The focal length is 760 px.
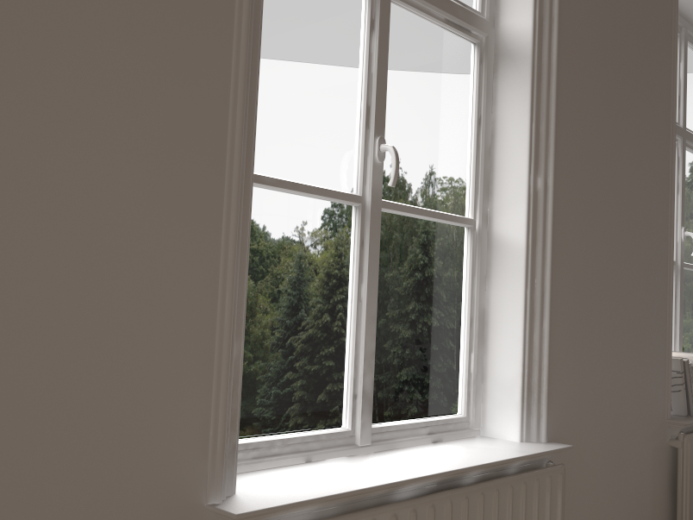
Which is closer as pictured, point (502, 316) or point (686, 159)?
point (502, 316)

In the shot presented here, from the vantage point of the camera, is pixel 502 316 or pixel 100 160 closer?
pixel 100 160

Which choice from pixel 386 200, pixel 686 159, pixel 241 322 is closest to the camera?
pixel 241 322

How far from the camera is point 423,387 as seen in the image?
221 cm

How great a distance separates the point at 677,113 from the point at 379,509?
2.76 m

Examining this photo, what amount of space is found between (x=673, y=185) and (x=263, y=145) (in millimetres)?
1948

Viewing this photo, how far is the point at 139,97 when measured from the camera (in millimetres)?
1324

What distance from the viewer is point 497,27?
243 cm

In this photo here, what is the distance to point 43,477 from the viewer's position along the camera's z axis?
1198 millimetres

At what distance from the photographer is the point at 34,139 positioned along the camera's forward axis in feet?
3.92

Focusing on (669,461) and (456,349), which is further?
(669,461)

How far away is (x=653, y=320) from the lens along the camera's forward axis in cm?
290

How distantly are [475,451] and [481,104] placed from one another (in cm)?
107

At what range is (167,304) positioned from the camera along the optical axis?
1360mm

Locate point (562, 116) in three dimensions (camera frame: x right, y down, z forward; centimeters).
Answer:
(68, -45, 240)

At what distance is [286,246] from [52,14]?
31.0 inches

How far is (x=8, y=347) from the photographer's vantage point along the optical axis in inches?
45.7

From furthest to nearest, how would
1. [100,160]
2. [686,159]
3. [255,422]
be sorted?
[686,159], [255,422], [100,160]

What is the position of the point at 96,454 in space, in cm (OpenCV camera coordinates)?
(-41, 32, 126)

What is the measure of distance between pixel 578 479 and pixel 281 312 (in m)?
1.24

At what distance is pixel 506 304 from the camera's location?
233 cm

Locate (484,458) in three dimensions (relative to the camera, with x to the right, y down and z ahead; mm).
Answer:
(360, 516, 1983)

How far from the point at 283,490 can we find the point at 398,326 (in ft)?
2.32
